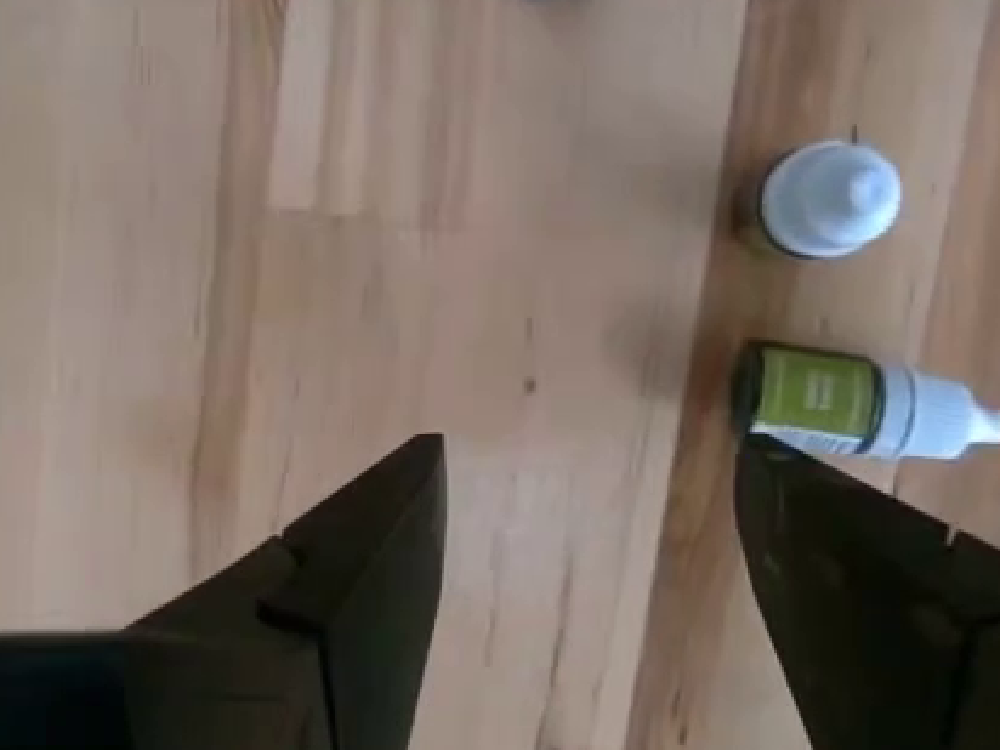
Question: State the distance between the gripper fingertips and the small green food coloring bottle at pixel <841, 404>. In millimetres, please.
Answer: 54

